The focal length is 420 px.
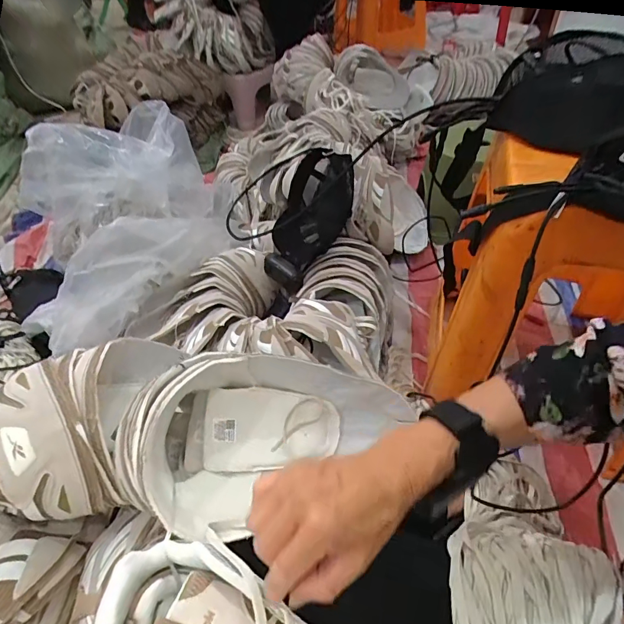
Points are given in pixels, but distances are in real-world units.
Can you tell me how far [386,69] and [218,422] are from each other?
106.1cm

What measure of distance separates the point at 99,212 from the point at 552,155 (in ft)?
2.81

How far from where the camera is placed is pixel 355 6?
164.0 cm

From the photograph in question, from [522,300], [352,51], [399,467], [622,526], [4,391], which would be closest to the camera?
[399,467]

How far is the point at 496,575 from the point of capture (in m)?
0.34

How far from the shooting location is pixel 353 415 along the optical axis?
0.46m

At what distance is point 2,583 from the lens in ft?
1.19

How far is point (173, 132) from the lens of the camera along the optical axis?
0.98 metres

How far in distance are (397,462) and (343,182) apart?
0.64m

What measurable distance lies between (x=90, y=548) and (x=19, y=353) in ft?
1.82

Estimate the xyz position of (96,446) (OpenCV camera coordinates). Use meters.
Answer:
(-0.217, 0.135, 0.427)

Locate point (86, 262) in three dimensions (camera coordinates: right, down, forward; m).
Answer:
(-0.389, -0.085, 0.732)

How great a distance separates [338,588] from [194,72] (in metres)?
1.39

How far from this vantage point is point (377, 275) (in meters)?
0.83

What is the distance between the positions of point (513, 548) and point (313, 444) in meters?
0.20

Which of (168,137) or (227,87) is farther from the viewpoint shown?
(227,87)

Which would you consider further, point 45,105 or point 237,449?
point 45,105

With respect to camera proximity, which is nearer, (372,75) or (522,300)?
(522,300)

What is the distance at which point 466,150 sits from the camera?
0.65m

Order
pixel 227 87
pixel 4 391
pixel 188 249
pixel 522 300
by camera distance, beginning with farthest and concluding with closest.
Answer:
pixel 227 87 > pixel 188 249 > pixel 522 300 > pixel 4 391

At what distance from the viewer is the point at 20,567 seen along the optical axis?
0.38 metres

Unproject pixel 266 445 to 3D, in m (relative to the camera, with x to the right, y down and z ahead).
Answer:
(-0.048, 0.143, 0.453)

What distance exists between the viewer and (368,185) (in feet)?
2.95
